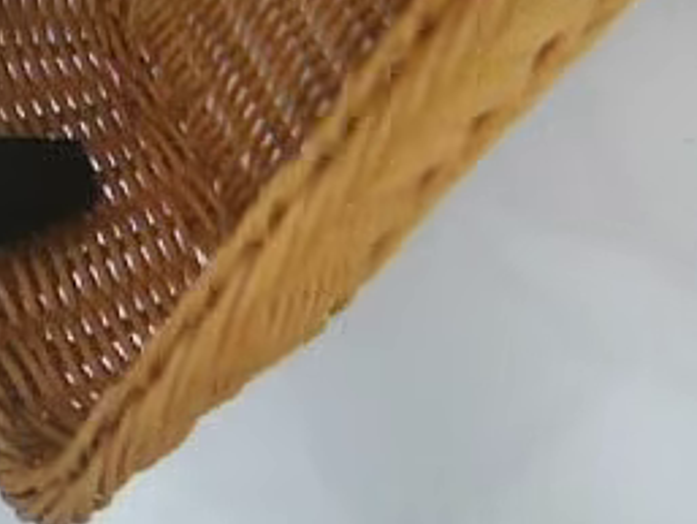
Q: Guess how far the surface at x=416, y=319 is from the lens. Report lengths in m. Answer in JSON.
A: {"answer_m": 0.398}
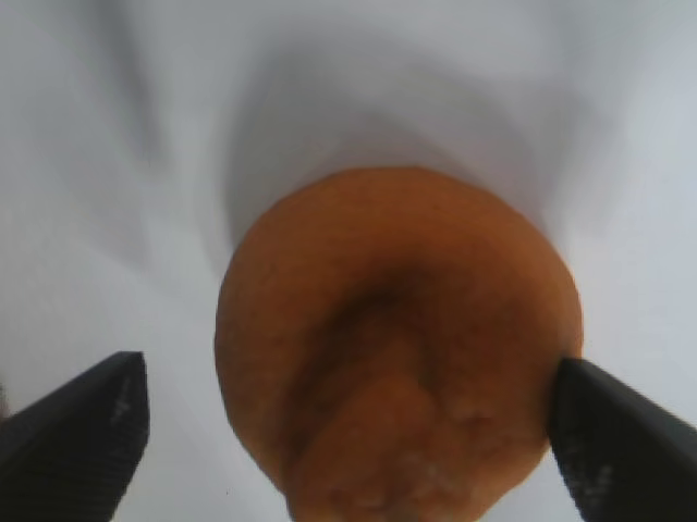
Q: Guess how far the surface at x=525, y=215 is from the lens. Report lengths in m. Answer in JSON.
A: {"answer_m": 0.143}
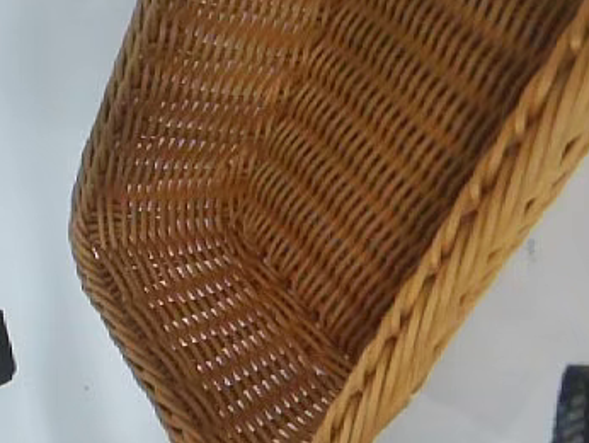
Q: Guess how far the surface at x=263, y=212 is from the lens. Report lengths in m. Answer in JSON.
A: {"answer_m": 0.408}
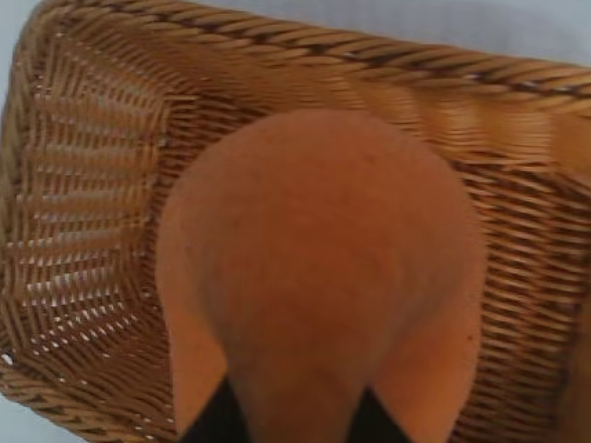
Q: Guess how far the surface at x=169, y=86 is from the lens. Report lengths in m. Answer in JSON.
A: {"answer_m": 0.364}
